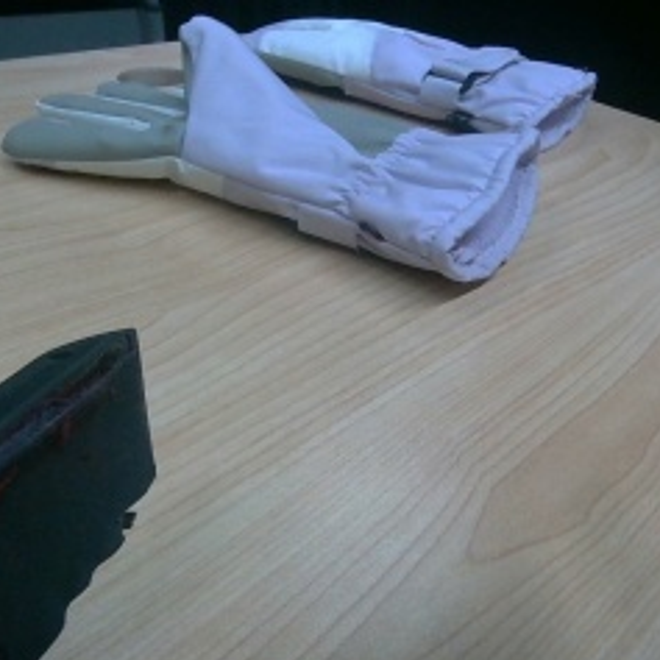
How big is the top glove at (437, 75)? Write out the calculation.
Real size ≈ 22.8 cm
Edge pixels: (259, 29), (582, 113)
Size in pixels = √((582 − 259)² + (113 − 29)²) = 334 px
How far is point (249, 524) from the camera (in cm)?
14.4
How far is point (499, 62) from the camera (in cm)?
37.8
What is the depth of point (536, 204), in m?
0.302
